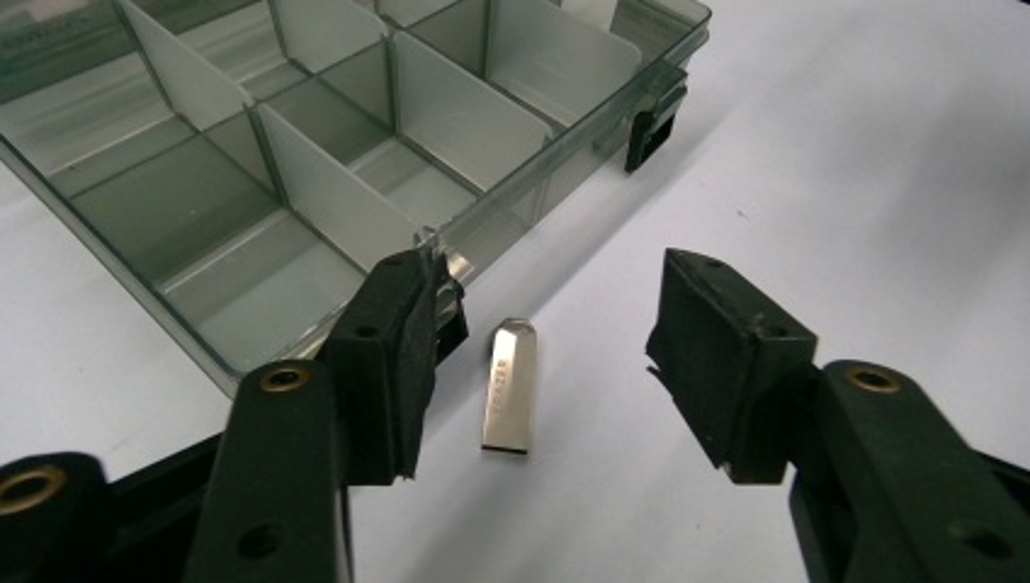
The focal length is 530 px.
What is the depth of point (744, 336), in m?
0.073
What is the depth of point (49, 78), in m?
0.156
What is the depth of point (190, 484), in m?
0.062
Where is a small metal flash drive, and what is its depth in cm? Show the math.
Position in the image: (508, 387)
Endpoints: (489, 382), (535, 387)
Size in pixels = sqrt((535 - 489)^2 + (387 - 382)^2) = 46 px
Physical size ≈ 1.3 cm
Distance = focal length * physical size / size in pixels = 530 * 1.3 / 46 = 15.0 cm
